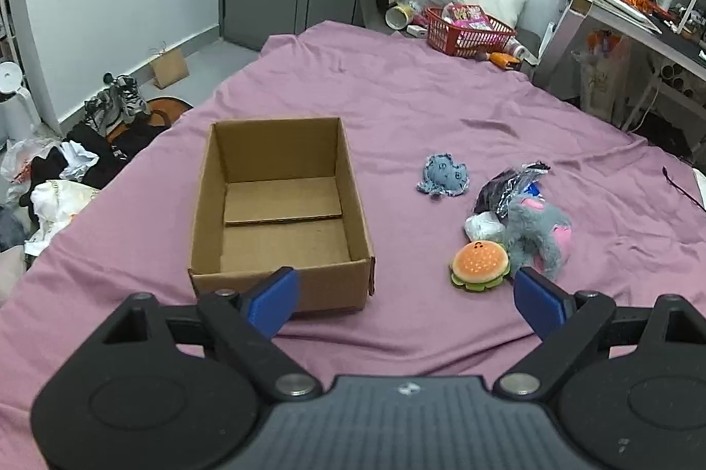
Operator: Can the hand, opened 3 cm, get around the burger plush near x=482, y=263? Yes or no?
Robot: no
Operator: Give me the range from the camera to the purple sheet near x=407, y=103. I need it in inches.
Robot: 25.1
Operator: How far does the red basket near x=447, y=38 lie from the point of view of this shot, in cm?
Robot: 80.2
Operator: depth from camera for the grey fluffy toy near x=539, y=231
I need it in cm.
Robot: 38.2
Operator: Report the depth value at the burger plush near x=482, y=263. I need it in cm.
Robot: 39.4
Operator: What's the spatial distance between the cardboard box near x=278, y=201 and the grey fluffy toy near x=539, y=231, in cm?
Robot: 30.2
